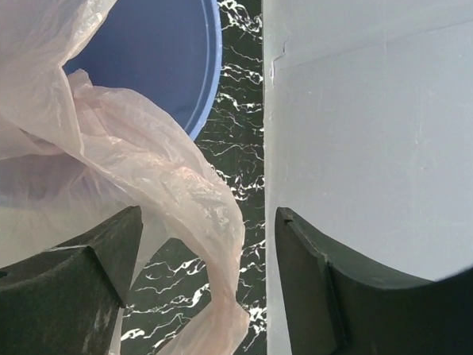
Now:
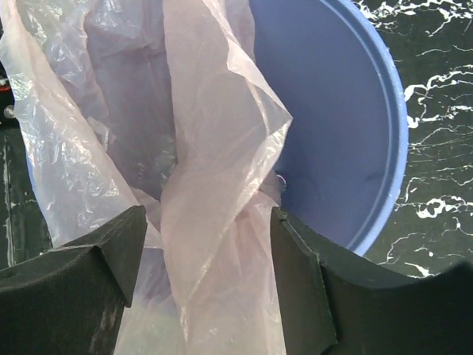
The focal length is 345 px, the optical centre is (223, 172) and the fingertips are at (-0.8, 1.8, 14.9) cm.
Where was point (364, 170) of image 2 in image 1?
[177, 102]
